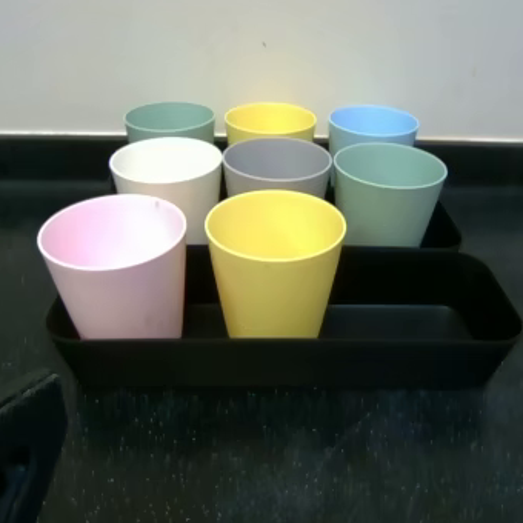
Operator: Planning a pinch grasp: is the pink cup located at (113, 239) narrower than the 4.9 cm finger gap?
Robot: No
